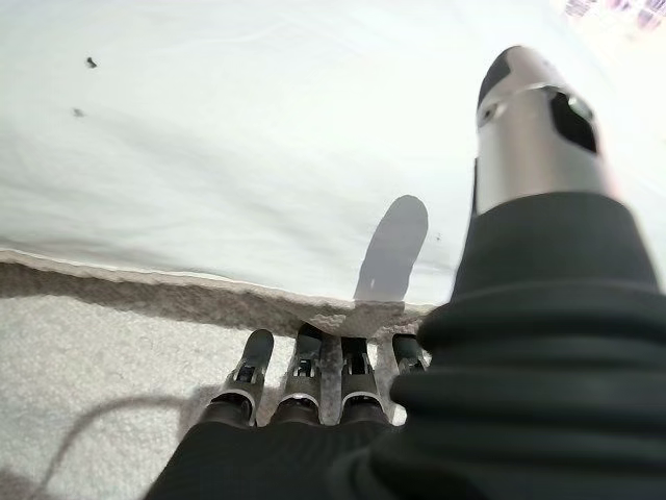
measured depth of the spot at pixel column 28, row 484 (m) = 0.107
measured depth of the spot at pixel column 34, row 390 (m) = 0.116
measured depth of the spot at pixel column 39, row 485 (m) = 0.108
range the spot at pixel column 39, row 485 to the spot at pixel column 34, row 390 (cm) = 3.2
